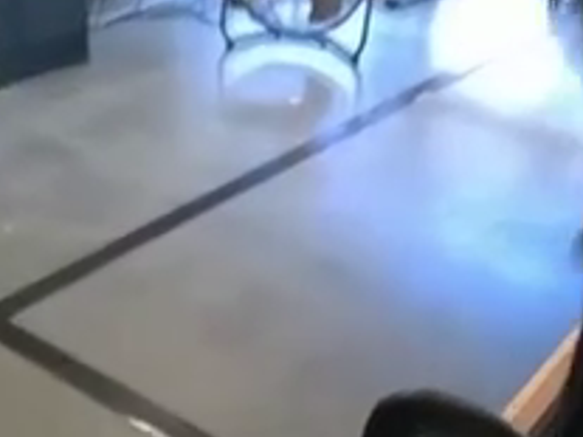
The distance between the lens and the spot at pixel (395, 238) is 8.3 feet.
The distance from the camera to the spot at pixel (432, 125) is 10.7 feet.
From the lens, the spot at pixel (528, 105) is about 11.4 feet away.
